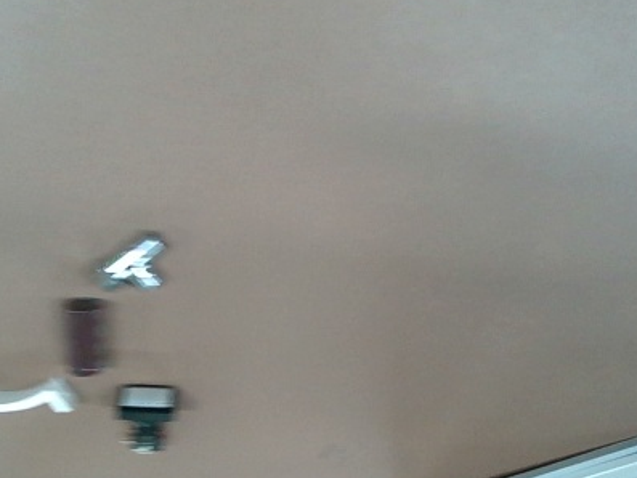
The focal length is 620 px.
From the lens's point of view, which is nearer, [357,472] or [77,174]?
[77,174]

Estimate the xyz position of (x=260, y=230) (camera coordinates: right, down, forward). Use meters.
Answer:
(-0.048, -0.006, 0.515)

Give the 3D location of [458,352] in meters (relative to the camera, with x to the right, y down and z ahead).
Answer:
(0.128, 0.106, 0.580)

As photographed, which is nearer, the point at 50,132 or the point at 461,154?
the point at 50,132

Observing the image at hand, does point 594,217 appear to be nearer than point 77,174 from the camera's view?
No

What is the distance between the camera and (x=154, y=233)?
0.502 metres

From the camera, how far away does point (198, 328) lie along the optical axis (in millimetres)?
530

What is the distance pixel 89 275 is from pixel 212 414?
17.0 centimetres

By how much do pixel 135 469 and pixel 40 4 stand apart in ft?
1.323

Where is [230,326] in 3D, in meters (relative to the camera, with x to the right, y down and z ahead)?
(-0.077, 0.077, 0.535)

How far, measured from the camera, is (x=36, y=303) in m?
0.502

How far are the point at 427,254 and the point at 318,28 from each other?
205 millimetres

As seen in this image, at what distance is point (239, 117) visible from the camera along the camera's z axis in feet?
1.599

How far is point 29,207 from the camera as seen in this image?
0.480 metres

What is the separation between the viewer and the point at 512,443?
0.622m

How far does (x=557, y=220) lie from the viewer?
1.822 feet

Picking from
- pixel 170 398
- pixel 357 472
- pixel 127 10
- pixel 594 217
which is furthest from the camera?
pixel 357 472

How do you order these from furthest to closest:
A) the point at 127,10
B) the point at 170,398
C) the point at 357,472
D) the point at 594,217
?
the point at 357,472
the point at 594,217
the point at 170,398
the point at 127,10

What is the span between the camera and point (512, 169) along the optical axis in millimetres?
534

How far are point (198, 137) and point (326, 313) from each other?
18.6cm

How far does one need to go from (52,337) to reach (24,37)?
23.9 cm

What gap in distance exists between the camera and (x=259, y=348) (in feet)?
1.789

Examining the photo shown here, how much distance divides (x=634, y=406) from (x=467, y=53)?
1.289 ft
